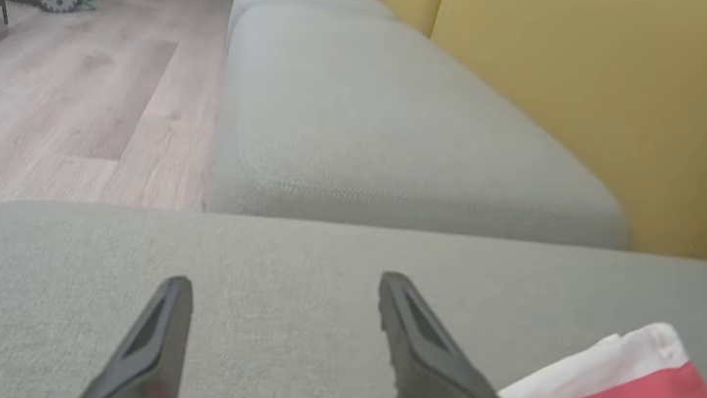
1. Tell me the distance from the camera to pixel [352, 53]. Don't use digits.
one hundred five centimetres
2. Is it the case that pixel [610, 342] is closer to the camera than pixel [475, 36]?
yes
3. Tell me how far it is between pixel [610, 342] and pixel [475, 36]. Don't use digits.
one hundred fifteen centimetres
4. Need to know if pixel [319, 388] is further from the camera than pixel [9, 179].
no
5. Find the distance between pixel [369, 223] and the camera. Don't use digits.
fifty-nine centimetres
